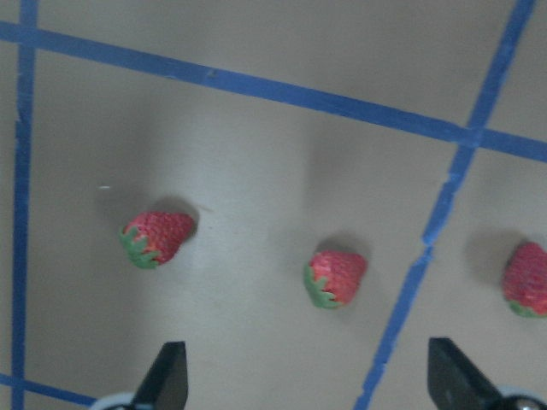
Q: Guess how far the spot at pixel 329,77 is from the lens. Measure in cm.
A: Roughly 20.0 cm from the viewpoint.
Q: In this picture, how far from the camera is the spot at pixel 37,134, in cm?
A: Close to 22.2 cm.
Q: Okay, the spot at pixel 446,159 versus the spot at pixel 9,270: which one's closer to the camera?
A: That's the spot at pixel 446,159.
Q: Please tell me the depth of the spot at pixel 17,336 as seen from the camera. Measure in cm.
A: Looks like 26.8 cm.
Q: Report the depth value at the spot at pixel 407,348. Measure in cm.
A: Close to 24.7 cm.
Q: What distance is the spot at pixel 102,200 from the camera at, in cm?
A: Maybe 23.2 cm.
